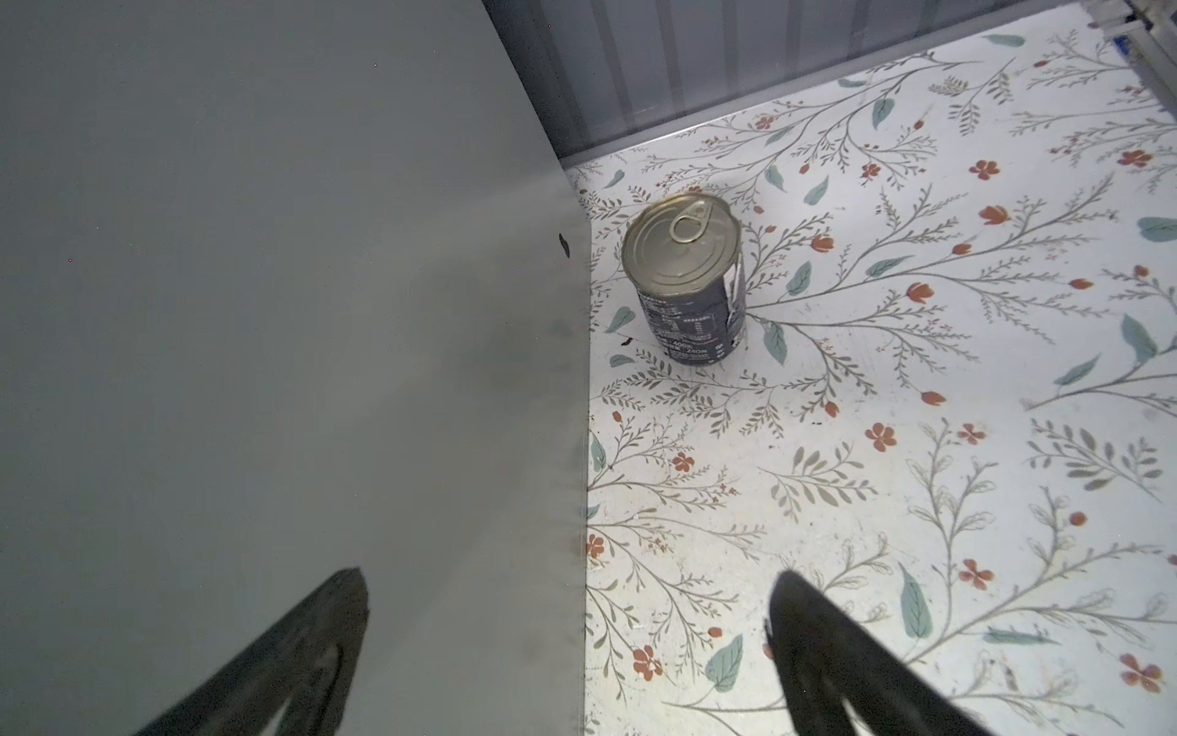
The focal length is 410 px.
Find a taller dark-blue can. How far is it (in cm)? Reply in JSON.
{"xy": [691, 281], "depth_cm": 25.1}
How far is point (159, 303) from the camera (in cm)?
9.4
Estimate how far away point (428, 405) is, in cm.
17.6
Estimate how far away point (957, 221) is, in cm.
30.2
